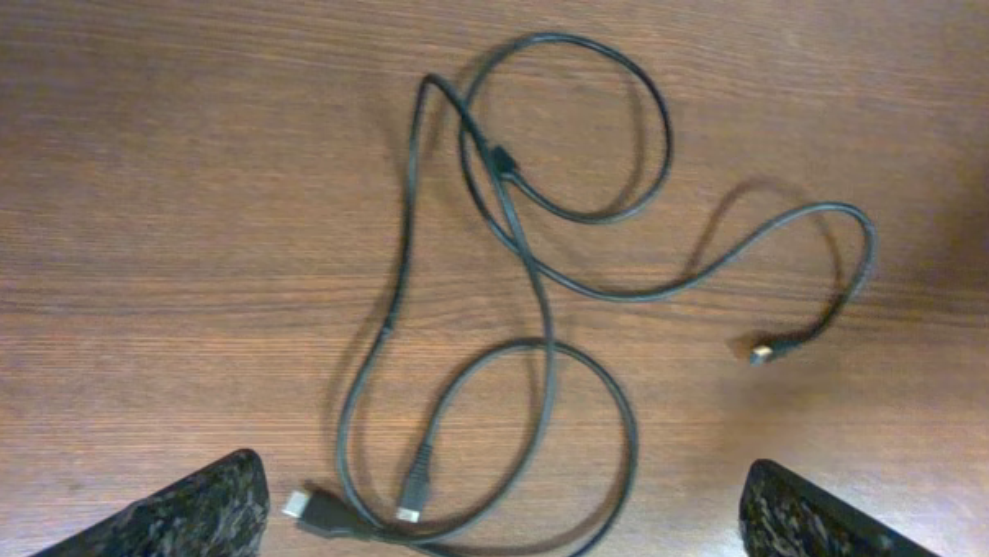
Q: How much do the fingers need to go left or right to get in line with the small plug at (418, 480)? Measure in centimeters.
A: Roughly 5.8 cm to the left for the small plug at (418, 480).
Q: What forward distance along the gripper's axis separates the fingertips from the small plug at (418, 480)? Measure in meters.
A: Around 0.169 m forward.
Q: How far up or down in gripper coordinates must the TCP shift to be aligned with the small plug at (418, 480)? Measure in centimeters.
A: In the gripper frame, the vertical correction needed to align with the small plug at (418, 480) is 17.0 cm down.
